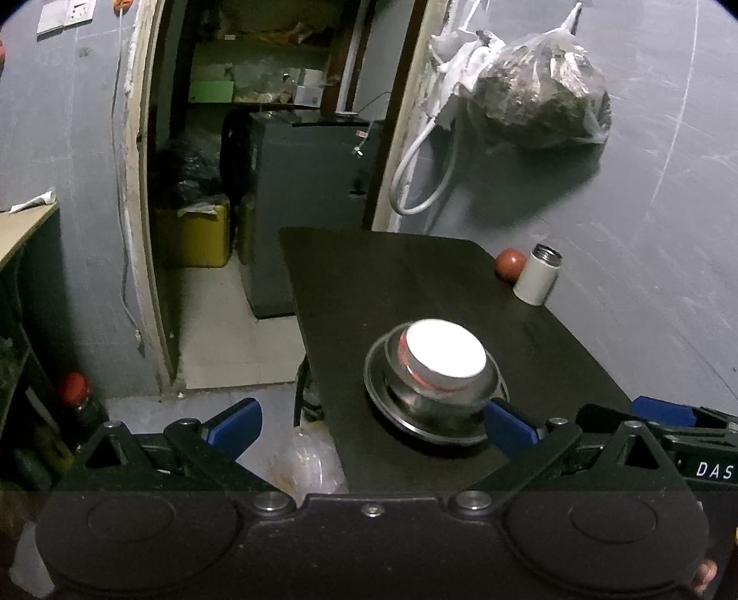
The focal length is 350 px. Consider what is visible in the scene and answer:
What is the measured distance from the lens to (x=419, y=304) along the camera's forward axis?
527mm

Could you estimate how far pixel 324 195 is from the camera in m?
1.234

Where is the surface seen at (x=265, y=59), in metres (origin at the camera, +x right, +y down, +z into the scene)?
(-0.600, -1.423, 1.448)

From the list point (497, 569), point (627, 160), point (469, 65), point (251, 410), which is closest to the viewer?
point (497, 569)

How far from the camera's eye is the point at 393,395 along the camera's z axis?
1.072ft

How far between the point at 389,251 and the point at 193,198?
129.8cm

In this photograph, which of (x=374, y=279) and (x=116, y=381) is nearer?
(x=374, y=279)

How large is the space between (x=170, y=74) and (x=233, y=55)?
36.1 cm

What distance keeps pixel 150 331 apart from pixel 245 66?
4.974 feet

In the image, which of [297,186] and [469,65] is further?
[297,186]

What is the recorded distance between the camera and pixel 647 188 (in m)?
0.395

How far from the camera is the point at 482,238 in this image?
0.800m

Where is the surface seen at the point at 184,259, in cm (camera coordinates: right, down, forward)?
(-101.5, -30.8, 163.8)

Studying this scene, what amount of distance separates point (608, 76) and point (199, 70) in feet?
6.249

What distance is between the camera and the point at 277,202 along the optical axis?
46.68 inches

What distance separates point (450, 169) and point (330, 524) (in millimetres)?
903

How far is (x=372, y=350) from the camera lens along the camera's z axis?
368 mm

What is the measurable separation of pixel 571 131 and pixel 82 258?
3.791 feet

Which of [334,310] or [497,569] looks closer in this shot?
[497,569]

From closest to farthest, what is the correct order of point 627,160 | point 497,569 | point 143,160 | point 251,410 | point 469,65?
point 497,569, point 251,410, point 627,160, point 469,65, point 143,160

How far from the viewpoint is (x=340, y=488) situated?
62.4 cm

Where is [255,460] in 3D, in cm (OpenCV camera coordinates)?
(-37.6, 45.5, 98.5)

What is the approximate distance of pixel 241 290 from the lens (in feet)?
5.462
